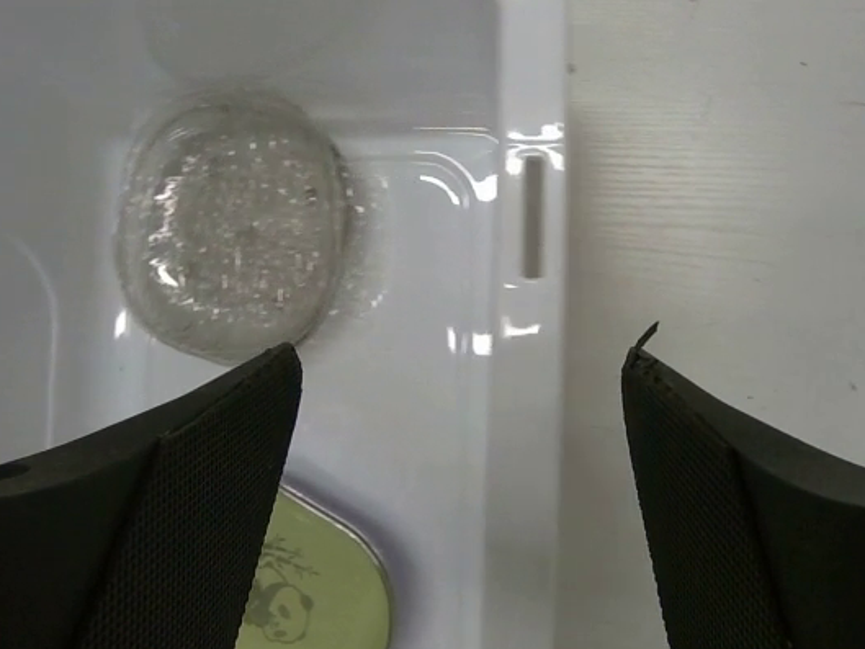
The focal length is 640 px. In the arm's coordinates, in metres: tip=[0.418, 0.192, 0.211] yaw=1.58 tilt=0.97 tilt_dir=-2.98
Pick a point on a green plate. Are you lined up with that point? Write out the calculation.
Green plate: pixel (316, 617)
Going straight down, the gripper lands at: (502, 354)
Gap right in the image ≈ -0.130 m
Gap up in the image ≈ -0.150 m
Image right, in the arm's axes = (cos(yaw), sin(yaw)) = (cos(1.58), sin(1.58)) = (-0.009, 1.000)
Image up, in the arm's axes = (-sin(yaw), cos(yaw)) = (-1.000, -0.009)
Move = gap right * image right + gap up * image up = -0.130 * (-0.009, 1.000) + (-0.150) * (-1.000, -0.009) = (0.151, -0.129) m
Goal = tip + move = (0.418, 0.192) + (0.151, -0.129) = (0.569, 0.063) m
Length of the move = sqrt(0.151^2 + (-0.129)^2) = 0.199 m
Lined up (within 0.02 m)? 0.199 >= 0.02, so no
